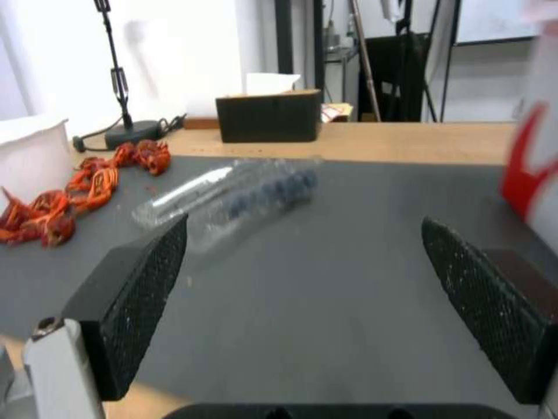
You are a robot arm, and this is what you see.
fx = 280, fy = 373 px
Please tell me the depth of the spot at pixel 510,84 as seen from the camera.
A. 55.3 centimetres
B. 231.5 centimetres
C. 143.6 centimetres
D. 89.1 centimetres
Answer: B.
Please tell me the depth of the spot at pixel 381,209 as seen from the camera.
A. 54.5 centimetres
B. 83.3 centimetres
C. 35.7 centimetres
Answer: C.
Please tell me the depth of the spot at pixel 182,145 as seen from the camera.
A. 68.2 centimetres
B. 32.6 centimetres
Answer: A.
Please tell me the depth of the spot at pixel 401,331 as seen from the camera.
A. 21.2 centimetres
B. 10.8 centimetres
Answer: A.
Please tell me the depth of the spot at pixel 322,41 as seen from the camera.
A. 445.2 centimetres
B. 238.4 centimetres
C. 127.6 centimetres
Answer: C.
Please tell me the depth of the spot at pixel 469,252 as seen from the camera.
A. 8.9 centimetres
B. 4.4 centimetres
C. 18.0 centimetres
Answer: A.
